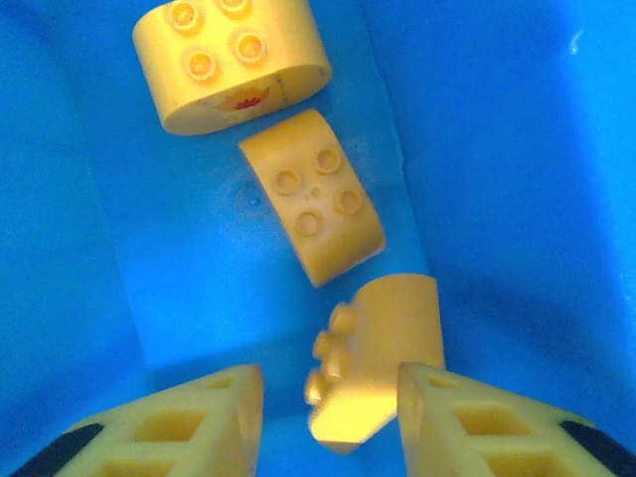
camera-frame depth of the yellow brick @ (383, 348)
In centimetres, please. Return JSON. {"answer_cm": 10.7}
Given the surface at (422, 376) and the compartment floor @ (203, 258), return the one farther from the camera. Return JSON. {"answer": "compartment floor @ (203, 258)"}
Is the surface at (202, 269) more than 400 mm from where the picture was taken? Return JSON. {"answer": false}
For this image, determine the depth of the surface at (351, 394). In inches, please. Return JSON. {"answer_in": 4.2}
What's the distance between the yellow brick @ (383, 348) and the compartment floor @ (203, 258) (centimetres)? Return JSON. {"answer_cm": 9.0}
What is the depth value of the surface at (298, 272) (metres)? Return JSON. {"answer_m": 0.163}
